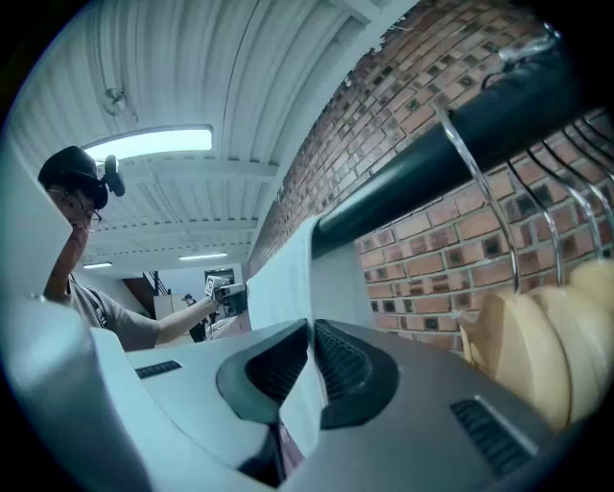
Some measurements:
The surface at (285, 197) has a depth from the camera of 126 centimeters.
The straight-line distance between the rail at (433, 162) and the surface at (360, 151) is 63 centimeters.
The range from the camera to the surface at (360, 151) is 52 centimeters.
